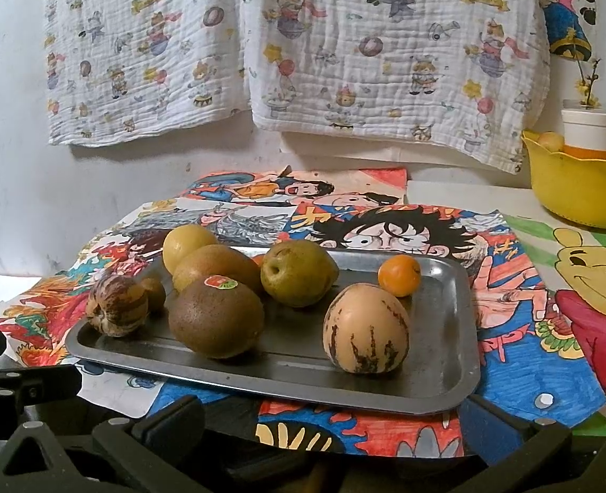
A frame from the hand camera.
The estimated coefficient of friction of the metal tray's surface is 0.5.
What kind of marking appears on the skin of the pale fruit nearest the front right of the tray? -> Dark, irregular vertical streaks.
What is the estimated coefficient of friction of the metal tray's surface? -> The estimated coefficient of friction of the metal tray's surface is 0.5.
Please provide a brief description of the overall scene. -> Several pieces of fruit in various colours rest on a metal tray, which sits on a surface covered with colourful cartoon drawings. A white cloth printed with small cartoon figures hangs against the wall behind it, and a yellow container stands at the right. Dark parts of a gripper are visible along the lower edge of the view.
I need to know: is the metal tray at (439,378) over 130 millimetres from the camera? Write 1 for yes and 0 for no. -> 1
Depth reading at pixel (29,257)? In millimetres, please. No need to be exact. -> around 1006 millimetres
